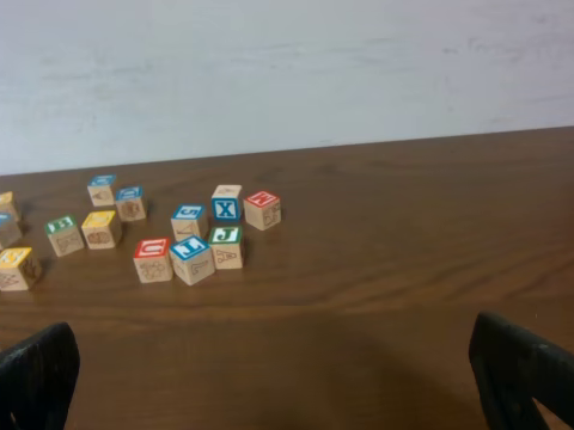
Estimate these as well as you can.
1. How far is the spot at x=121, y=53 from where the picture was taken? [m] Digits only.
0.525
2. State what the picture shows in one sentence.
A robot gripper's view of colorful wooden alphabet blocks spread out on a dark wooden surface in front of a pale wall.
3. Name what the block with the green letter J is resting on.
The dark wooden surface
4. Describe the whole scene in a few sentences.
Small wooden letter blocks with red, blue, green and yellow faces are scattered over the left half of a dark wooden surface. A plain pale wall rises behind it, and the right half of the surface is mostly empty. Two black gripper fingers reach in from the lower left and lower right edges.
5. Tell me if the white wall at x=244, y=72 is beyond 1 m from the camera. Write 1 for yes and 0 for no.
0
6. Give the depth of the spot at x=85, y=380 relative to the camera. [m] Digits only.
0.277
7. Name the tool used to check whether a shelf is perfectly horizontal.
A spirit level
